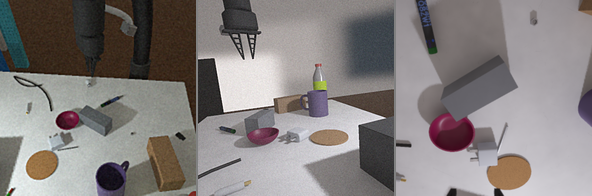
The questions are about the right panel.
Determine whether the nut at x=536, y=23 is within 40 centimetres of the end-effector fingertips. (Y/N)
Y
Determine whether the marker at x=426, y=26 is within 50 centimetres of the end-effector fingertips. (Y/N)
Y
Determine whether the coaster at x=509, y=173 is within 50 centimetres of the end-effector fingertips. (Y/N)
Y
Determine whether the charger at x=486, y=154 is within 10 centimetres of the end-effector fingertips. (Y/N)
N
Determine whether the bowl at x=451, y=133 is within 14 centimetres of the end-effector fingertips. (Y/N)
N
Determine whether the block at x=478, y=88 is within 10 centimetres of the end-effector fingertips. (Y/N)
N
